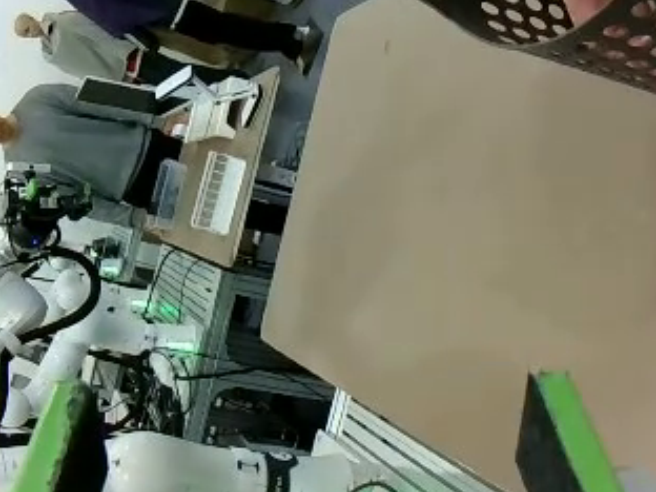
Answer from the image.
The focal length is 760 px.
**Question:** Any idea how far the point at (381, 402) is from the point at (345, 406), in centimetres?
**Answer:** 40.3 centimetres

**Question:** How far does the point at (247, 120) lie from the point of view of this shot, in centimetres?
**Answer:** 226.5 centimetres

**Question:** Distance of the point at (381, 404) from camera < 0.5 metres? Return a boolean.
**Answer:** false

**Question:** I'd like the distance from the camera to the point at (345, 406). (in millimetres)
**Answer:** 1284 millimetres

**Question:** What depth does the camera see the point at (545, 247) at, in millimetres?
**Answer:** 687 millimetres

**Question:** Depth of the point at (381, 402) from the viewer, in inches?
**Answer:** 35.1 inches

